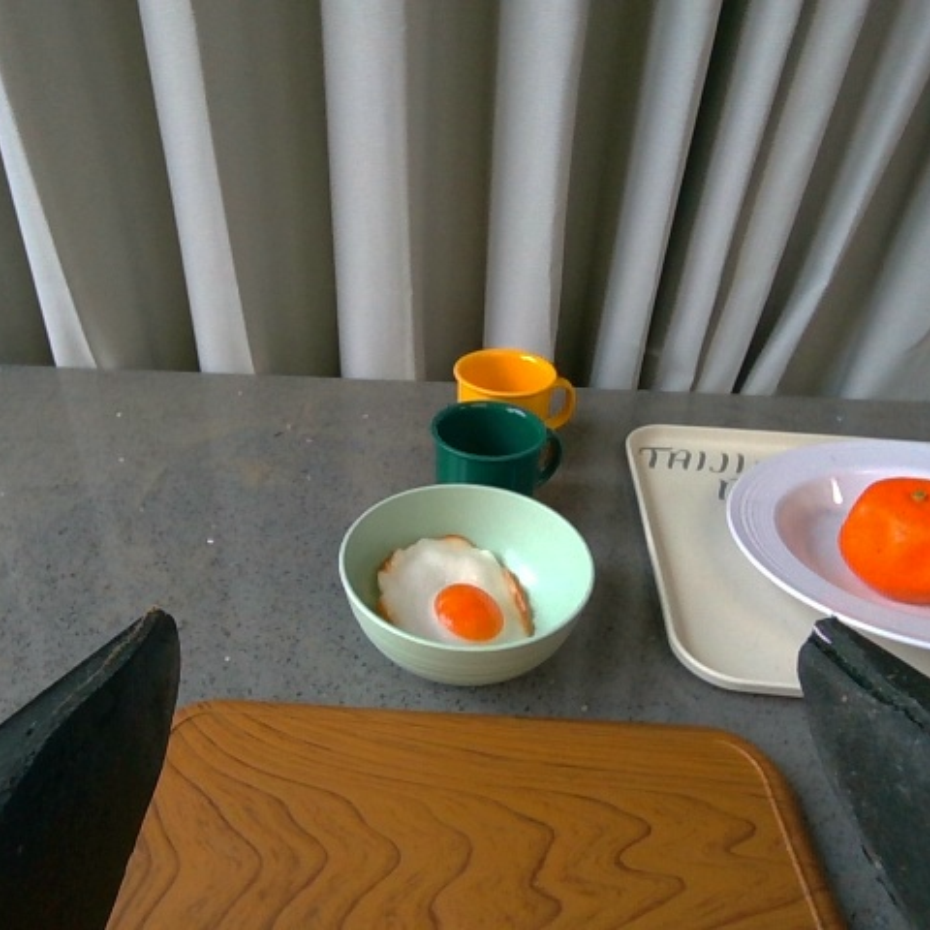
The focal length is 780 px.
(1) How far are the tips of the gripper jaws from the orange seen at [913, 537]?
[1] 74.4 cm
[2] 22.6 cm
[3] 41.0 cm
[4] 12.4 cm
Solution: 3
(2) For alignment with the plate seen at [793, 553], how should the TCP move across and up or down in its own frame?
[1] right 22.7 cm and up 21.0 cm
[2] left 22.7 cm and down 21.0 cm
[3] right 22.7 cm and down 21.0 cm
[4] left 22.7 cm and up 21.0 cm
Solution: 3
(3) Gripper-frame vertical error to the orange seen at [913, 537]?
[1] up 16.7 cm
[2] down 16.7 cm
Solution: 2
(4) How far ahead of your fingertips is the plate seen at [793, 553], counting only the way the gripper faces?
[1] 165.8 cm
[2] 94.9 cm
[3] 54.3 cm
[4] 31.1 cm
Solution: 4
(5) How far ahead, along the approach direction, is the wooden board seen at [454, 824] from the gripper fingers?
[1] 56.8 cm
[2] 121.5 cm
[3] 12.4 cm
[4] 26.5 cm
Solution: 3
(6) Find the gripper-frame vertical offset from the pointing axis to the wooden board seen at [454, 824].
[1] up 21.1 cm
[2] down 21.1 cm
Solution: 2
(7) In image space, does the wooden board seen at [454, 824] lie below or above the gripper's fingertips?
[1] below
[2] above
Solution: 1
